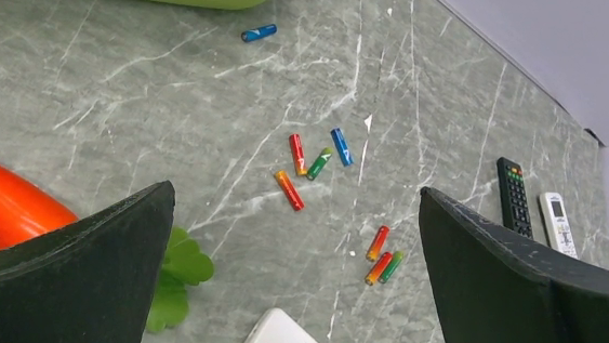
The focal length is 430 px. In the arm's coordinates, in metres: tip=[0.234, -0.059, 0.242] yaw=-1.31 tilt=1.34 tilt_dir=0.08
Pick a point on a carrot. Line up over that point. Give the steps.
Carrot: at (10, 212)
Where the gripper would land: (129, 262)
Error right in the image ~ -0.084 m
Error up in the image ~ 0.019 m
Image right, in the arm's axes = (cos(yaw), sin(yaw)) = (cos(-1.31), sin(-1.31)) = (0.258, -0.966)
Image up, in the arm's axes = (-sin(yaw), cos(yaw)) = (0.966, 0.258)
Move = error right * image right + error up * image up = -0.084 * (0.258, -0.966) + 0.019 * (0.966, 0.258) = (-0.003, 0.086) m
Target = tip + move = (0.234, -0.059) + (-0.003, 0.086) = (0.231, 0.027) m
Length of the move = sqrt((-0.003)**2 + 0.086**2) = 0.086 m
Lined up before the move (within 0.02 m)? 0.086 >= 0.02, so no
